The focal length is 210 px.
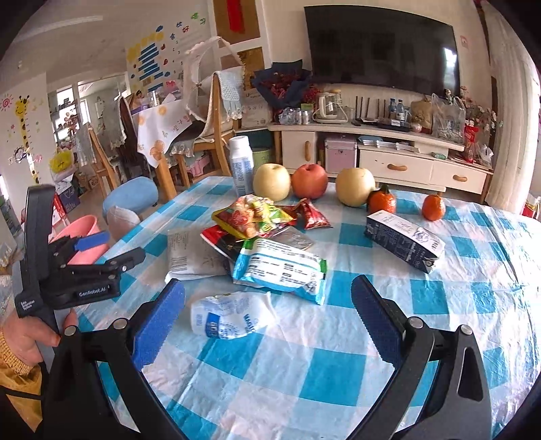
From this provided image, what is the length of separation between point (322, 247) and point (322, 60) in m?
1.51

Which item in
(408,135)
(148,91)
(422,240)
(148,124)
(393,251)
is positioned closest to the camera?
(422,240)

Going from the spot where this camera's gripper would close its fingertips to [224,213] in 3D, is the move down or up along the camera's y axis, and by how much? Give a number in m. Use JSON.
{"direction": "up", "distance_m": 0.047}

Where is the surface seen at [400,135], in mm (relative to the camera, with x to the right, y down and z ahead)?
(865, -552, 1061)

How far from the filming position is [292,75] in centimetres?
124.1

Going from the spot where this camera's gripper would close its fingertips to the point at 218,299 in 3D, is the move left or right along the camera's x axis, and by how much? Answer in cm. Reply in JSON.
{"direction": "left", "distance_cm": 5.7}

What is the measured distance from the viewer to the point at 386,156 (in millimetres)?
1155

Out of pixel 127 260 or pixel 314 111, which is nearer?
pixel 127 260

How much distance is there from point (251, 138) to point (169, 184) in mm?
730

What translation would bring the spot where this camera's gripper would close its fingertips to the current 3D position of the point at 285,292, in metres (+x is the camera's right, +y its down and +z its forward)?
(0.021, 0.050, 0.113)

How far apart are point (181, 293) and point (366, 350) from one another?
0.599 ft

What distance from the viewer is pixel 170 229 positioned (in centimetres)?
38.8

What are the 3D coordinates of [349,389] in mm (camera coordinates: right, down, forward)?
(75, 155, 132)

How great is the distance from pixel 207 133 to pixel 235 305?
1.39 m

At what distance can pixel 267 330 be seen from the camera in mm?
201

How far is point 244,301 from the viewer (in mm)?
214

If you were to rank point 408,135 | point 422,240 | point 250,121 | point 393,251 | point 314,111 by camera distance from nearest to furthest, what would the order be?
point 422,240 < point 393,251 < point 408,135 < point 314,111 < point 250,121

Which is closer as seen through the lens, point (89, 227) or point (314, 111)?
point (89, 227)

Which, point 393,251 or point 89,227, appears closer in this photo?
point 393,251

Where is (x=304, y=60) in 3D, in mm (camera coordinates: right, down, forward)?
(282, -1228, 1221)

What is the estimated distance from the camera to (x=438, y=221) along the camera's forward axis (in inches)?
12.00

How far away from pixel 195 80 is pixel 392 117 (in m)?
1.48

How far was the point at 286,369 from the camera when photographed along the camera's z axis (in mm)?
161

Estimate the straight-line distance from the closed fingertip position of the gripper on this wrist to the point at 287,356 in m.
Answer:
0.11

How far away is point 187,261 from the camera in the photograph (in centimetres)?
27.8

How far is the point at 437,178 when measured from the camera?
1058 mm
